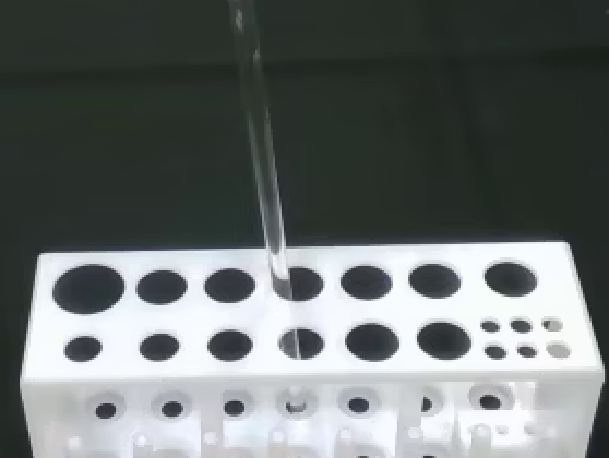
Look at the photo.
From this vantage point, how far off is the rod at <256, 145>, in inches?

19.5 inches.

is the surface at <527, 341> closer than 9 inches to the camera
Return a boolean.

False

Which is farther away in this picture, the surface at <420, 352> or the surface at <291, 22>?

The surface at <291, 22>.

